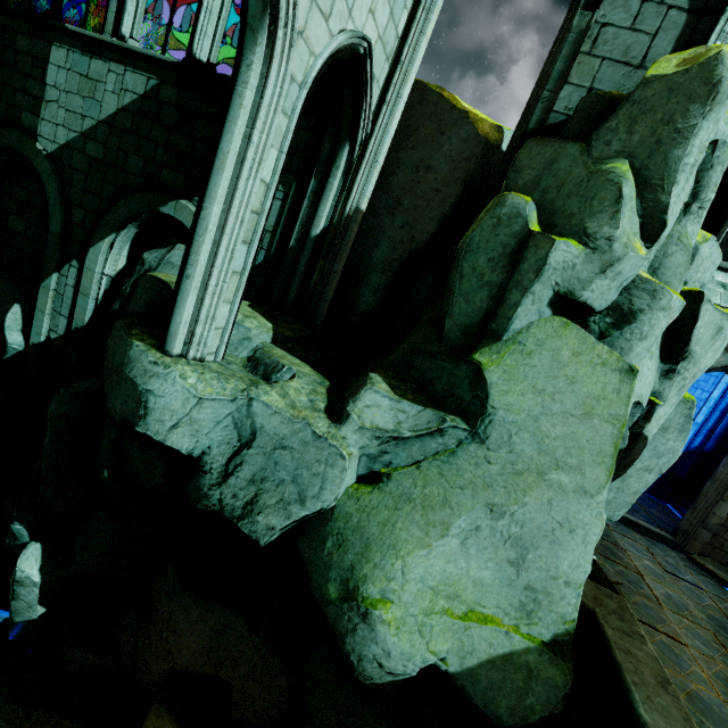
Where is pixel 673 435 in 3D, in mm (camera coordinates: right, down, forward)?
(6536, 1499, 7676)

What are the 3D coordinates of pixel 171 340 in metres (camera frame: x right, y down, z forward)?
(-2.55, -0.31, 4.82)

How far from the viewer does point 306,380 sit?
5504 mm

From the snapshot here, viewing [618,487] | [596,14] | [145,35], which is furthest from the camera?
[145,35]

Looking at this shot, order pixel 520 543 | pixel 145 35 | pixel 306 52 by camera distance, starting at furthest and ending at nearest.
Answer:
pixel 145 35 > pixel 306 52 > pixel 520 543

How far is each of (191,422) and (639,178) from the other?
20.9ft

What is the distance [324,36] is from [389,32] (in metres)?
2.11

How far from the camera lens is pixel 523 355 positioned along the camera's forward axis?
4.52 m

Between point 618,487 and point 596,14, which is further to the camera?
point 618,487

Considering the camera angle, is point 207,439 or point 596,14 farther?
point 596,14

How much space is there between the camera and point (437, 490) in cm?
437

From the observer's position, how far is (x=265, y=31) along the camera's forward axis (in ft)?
13.1

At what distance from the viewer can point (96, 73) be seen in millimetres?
8242

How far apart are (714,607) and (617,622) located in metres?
5.58

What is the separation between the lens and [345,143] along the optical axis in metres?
6.64

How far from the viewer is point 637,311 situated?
4473mm

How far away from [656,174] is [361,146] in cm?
465

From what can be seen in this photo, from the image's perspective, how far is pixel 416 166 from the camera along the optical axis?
293 inches

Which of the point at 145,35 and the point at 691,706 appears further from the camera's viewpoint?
the point at 145,35

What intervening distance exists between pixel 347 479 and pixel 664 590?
8151 millimetres

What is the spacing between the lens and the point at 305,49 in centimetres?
442

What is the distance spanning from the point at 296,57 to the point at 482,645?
23.2ft

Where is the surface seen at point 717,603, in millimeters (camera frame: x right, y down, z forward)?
(8035, 5448, 8281)
